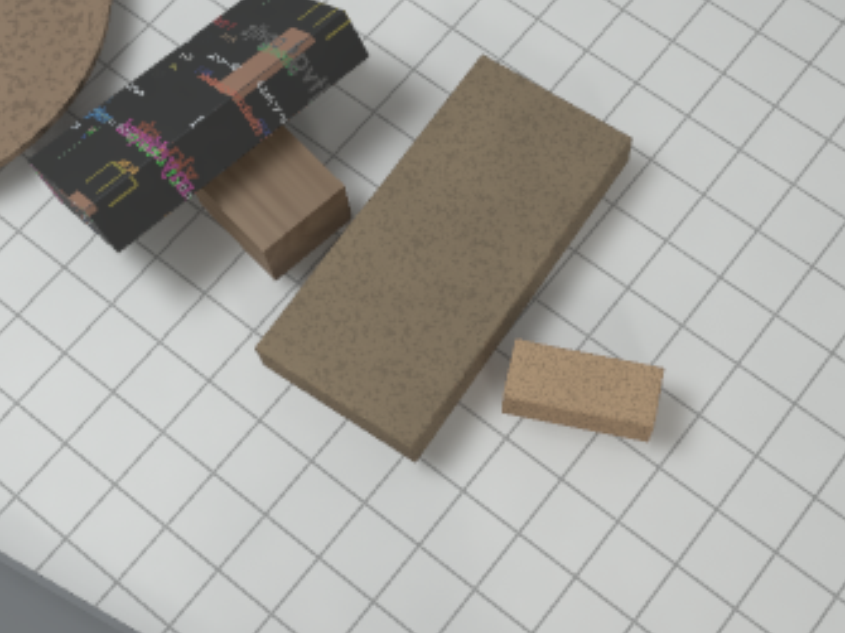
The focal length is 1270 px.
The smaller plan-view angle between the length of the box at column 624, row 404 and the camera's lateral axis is 13°.
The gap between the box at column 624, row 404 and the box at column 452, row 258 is 0.3 inches.
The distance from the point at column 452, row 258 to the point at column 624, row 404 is 3.4 inches.
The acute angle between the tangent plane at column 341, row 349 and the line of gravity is 90°.
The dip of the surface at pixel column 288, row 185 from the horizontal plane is 0°.
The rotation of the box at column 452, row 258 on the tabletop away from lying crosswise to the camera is 55°.
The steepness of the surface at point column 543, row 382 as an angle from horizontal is 0°.
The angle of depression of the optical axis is 67°.
